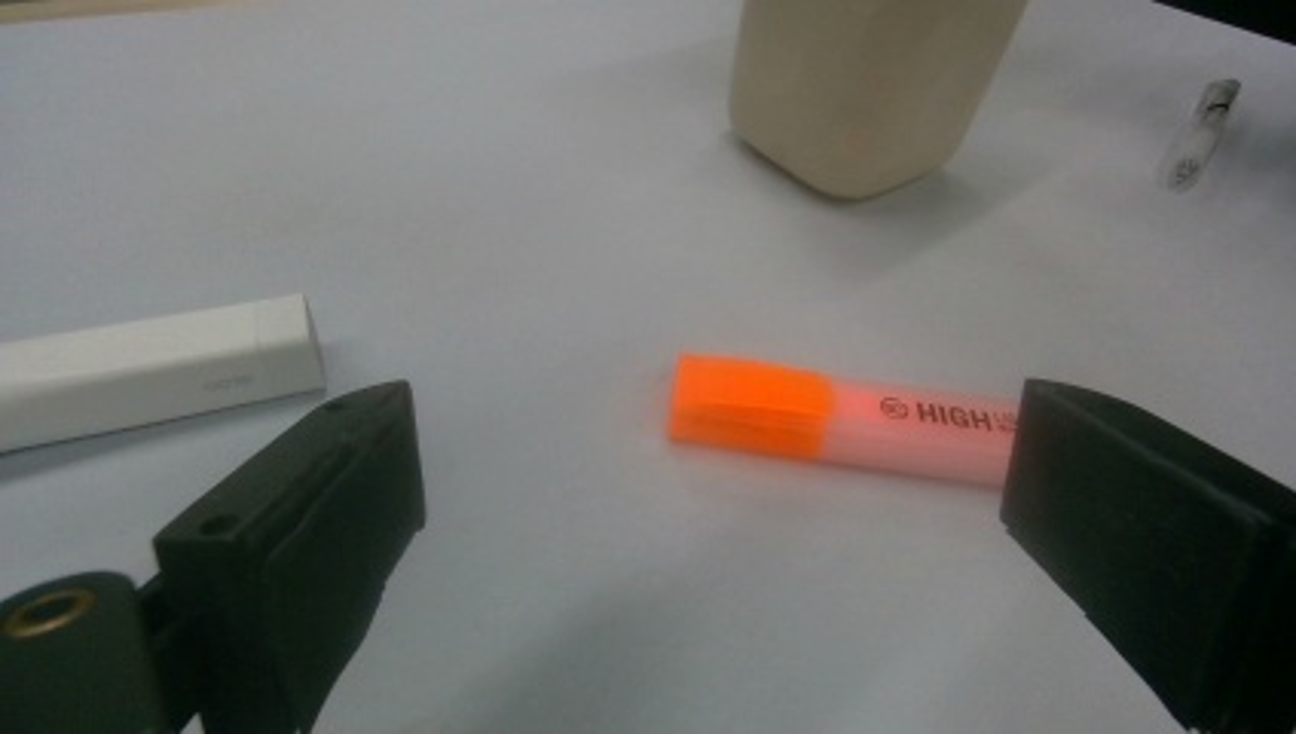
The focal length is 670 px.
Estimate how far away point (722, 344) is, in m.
0.204
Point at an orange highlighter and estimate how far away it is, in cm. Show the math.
Pixel: (750, 405)
Edge pixels: (837, 462), (849, 380)
Size in pixels = √((849 − 837)² + (462 − 380)²) = 83 px
Real size ≈ 2.2 cm
Distance from the camera = focal length × real size ÷ size in pixels = 670 × 2.2 ÷ 83 = 17.8 cm
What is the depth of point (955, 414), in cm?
17.2
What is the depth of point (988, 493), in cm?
17.4
